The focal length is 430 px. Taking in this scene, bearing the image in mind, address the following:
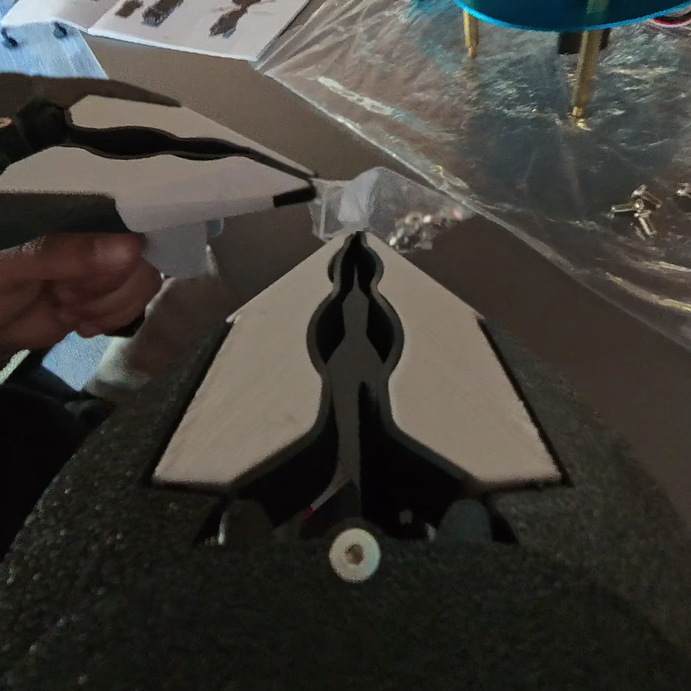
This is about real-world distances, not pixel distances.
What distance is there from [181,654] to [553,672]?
37 mm

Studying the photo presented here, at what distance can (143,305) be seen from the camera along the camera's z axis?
23.2cm

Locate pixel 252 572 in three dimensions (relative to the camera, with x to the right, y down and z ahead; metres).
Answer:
(-0.011, 0.025, 0.055)

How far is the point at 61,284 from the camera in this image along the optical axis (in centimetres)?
19.4

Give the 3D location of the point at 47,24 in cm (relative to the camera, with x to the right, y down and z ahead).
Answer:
(-166.3, -180.9, 220.6)

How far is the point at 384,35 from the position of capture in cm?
23.1

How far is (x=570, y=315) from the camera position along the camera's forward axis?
0.15m

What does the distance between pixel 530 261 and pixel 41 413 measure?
0.29m

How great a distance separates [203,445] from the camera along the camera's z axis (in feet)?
0.24

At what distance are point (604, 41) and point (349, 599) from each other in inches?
8.56

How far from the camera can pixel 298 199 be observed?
0.491 ft

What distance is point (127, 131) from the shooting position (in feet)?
0.50

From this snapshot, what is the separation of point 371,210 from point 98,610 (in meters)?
0.12

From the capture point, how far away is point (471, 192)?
0.18m

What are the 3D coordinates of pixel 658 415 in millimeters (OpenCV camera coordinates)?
(96, 20, 132)

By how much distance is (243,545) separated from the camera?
58 mm
